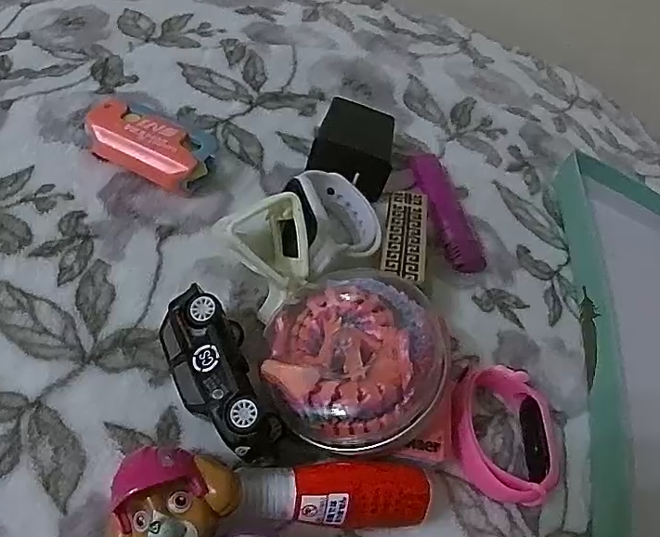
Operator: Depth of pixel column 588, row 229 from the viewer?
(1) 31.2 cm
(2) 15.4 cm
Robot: (1)
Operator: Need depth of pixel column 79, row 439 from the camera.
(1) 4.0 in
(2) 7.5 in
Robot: (2)
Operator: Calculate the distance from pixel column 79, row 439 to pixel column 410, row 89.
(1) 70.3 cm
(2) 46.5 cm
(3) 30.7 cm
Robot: (3)
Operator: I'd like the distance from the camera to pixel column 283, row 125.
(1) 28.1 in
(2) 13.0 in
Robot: (2)
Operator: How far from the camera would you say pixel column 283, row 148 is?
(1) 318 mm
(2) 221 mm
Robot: (1)
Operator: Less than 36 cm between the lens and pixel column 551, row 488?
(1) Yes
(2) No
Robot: (1)
